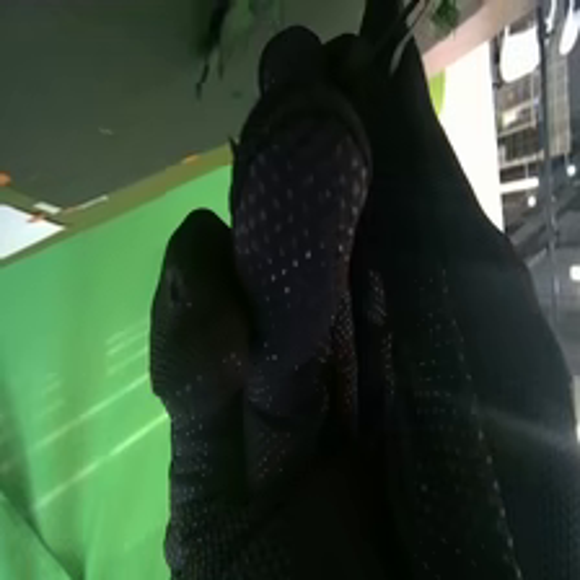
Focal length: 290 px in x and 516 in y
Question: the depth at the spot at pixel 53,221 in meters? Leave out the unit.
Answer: 0.26

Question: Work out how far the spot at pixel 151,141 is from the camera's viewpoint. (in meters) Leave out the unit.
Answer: 0.21

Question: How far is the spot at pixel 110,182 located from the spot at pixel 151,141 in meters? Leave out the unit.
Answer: 0.06

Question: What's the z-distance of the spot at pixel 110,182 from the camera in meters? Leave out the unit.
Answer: 0.25

